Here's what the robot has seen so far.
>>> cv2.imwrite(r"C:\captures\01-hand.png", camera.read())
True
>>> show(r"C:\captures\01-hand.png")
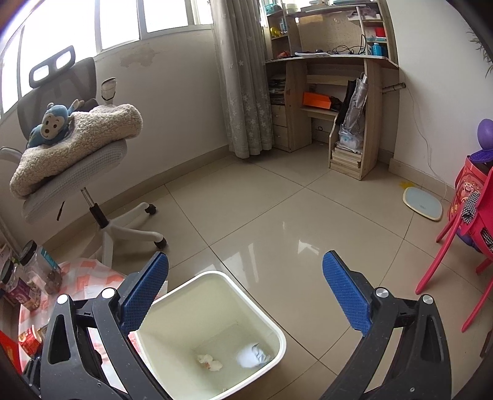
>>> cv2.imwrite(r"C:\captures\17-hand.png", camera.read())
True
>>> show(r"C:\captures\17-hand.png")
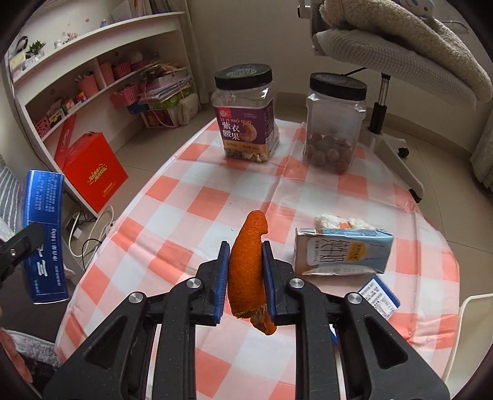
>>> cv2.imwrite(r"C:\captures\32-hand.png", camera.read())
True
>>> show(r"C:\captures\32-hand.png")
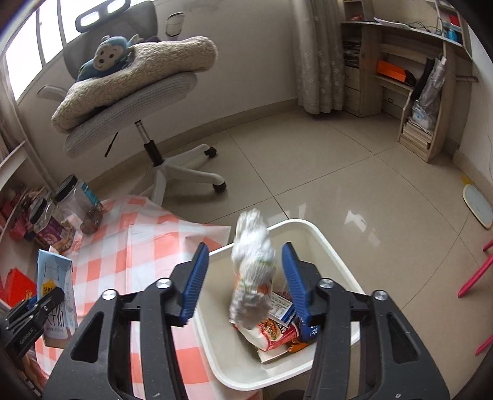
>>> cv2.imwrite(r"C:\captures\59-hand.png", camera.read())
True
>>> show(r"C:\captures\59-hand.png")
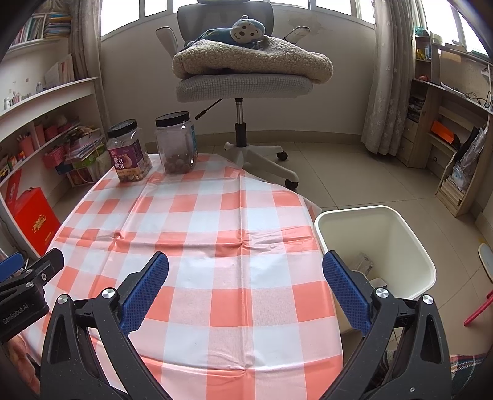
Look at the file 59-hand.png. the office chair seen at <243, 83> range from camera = 47.2 cm.
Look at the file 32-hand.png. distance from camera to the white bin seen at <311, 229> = 29.2 cm.
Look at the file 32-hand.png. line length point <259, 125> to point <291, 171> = 54.9 cm.
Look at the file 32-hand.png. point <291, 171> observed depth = 81.4 cm.
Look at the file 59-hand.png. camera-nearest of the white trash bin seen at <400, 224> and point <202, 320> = Point <202, 320>.
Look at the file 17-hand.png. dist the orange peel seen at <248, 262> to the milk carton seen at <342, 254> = 13.9 cm.
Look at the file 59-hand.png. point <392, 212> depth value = 33.8 cm.
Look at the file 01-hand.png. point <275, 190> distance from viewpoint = 102.3 cm.
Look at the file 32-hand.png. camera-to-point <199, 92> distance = 104.2 cm.
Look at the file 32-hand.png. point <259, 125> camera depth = 119.7 cm.
